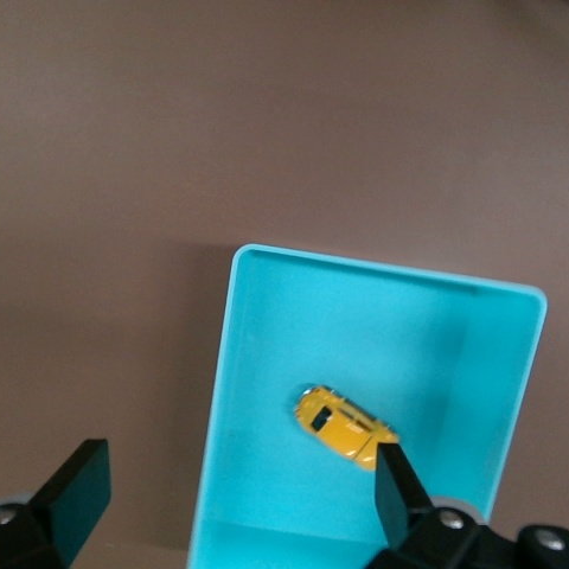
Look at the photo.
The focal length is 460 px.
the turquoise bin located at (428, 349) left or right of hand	right
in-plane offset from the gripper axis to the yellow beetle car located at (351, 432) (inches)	right by 3.3, down by 4.2
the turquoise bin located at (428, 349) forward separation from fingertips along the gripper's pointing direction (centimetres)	28.4
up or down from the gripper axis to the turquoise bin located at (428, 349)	down
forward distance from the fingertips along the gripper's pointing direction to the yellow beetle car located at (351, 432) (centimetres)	25.2
